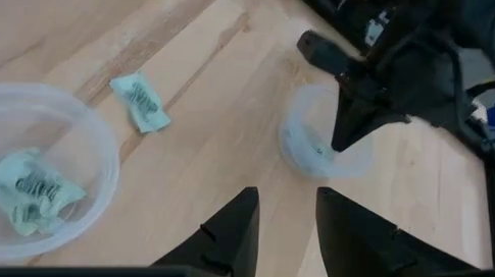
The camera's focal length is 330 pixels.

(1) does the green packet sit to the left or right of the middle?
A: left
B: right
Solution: A
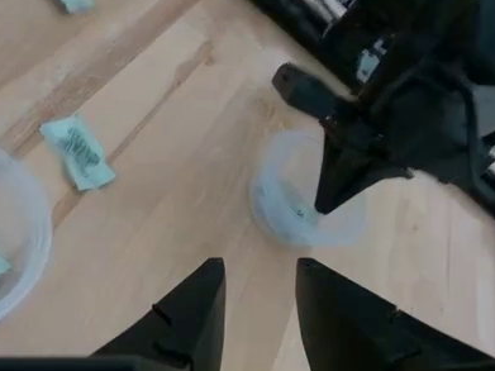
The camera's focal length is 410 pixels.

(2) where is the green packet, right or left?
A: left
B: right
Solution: A
